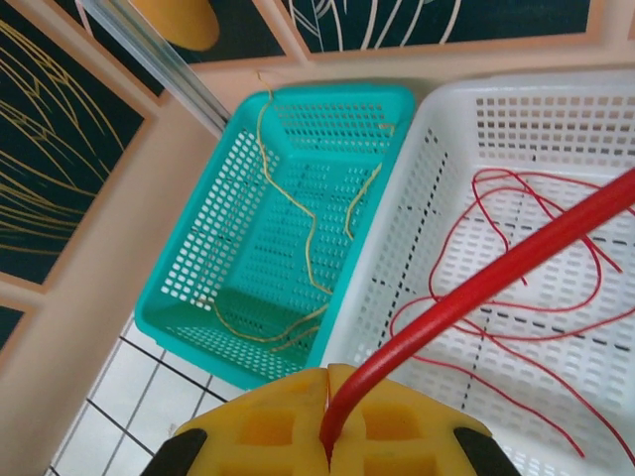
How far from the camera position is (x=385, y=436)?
2.78 inches

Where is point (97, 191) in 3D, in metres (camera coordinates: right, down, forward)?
(-0.348, -0.080, 0.616)

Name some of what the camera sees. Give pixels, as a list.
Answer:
- red cable (496, 276)
- yellow cable (310, 238)

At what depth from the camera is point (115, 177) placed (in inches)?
24.97

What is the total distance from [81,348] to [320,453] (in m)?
0.714

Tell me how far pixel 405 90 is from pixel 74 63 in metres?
0.471

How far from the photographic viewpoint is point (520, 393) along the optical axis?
34.9 cm

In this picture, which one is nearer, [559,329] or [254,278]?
[559,329]

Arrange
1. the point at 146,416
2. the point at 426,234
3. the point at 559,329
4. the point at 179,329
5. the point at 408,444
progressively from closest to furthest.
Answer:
1. the point at 408,444
2. the point at 559,329
3. the point at 426,234
4. the point at 179,329
5. the point at 146,416

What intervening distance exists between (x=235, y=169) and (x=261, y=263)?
0.137m

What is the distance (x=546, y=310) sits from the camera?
356 mm

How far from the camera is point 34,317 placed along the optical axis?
0.577 metres

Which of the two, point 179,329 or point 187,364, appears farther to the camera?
point 187,364

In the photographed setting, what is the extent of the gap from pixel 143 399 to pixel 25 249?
271 millimetres

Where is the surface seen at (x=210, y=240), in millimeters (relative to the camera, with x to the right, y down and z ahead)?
(-145, -2, 533)

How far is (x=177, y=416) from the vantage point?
0.515 metres

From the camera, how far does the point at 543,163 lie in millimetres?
418

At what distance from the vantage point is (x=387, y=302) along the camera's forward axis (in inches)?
15.27
